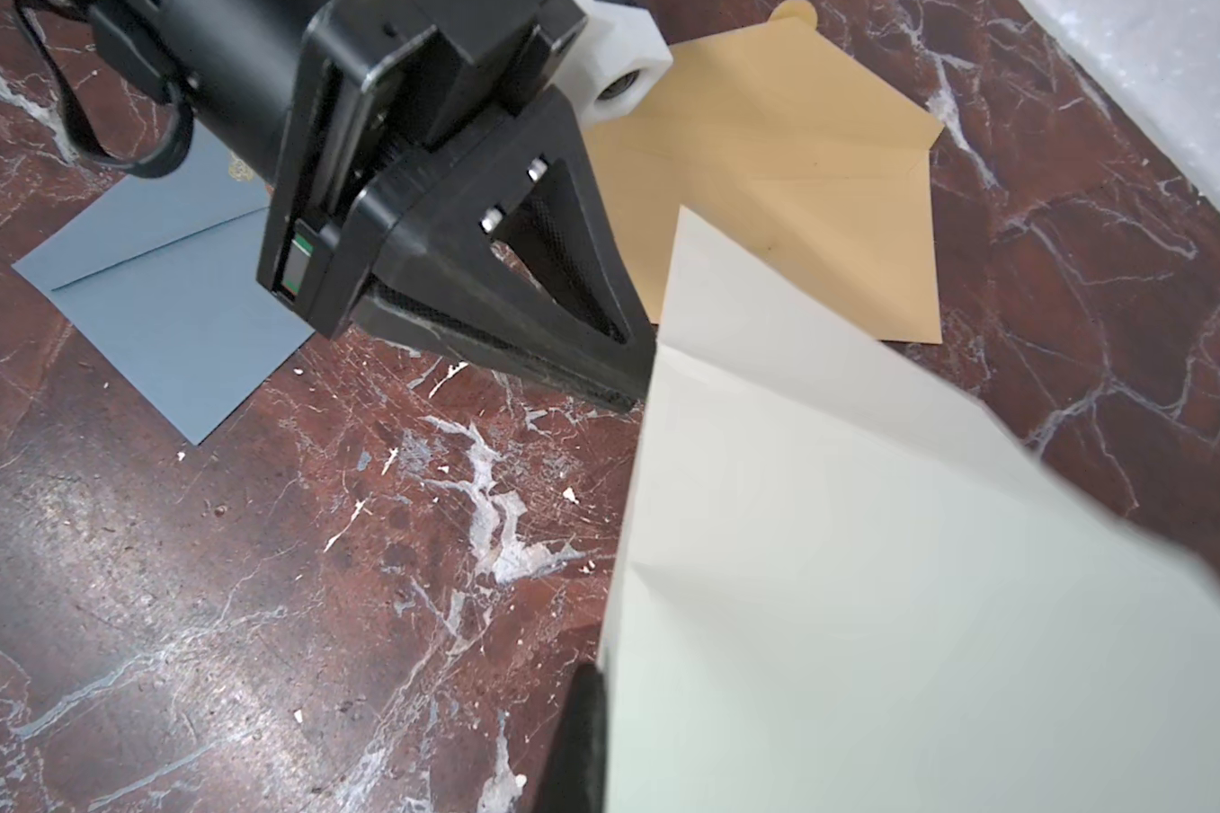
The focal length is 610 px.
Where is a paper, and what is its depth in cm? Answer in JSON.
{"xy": [146, 269], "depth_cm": 28.2}
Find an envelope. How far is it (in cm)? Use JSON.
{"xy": [769, 138], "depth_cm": 35.1}
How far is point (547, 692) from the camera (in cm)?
28.0
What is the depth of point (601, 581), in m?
0.29
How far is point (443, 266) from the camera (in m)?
0.13
